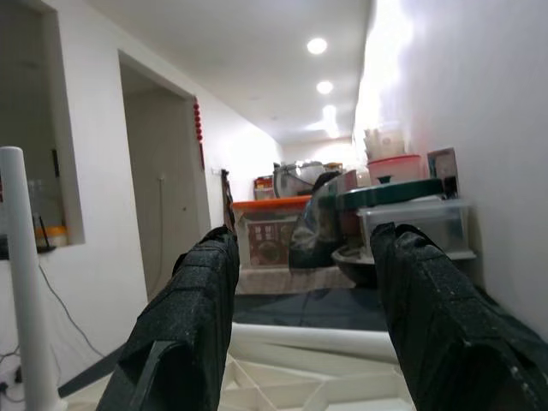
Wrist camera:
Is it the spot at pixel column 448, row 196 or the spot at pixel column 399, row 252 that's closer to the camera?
spot at pixel column 399, row 252
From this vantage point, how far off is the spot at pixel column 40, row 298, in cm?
46.7
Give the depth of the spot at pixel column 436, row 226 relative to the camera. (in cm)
86.4
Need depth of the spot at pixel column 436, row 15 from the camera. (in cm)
97.6
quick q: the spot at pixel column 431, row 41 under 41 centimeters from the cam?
no
